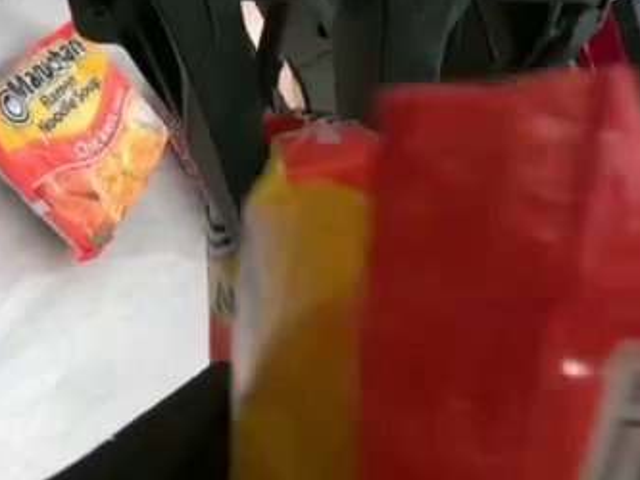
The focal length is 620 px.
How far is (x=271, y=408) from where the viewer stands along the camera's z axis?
0.216 feet

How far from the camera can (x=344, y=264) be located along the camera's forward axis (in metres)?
0.07

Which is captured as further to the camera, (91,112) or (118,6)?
(91,112)

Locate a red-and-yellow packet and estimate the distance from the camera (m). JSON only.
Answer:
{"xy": [483, 331], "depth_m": 0.058}

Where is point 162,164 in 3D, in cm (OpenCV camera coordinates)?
(-12.8, -6.1, 49.7)

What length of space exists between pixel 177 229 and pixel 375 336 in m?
0.44

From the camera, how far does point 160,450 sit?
69mm

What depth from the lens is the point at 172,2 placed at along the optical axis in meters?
0.11

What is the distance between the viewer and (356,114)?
5.20 inches

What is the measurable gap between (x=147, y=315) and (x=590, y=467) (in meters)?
0.40

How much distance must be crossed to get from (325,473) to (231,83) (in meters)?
0.07

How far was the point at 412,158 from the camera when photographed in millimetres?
63

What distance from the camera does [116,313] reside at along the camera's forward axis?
39.8cm

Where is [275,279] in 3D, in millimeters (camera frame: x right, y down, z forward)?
(-5, 4, 68)

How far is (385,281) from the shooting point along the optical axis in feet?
0.20

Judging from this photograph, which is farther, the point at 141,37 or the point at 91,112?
the point at 91,112

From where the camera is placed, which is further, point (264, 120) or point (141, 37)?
point (141, 37)

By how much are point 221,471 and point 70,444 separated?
0.29m
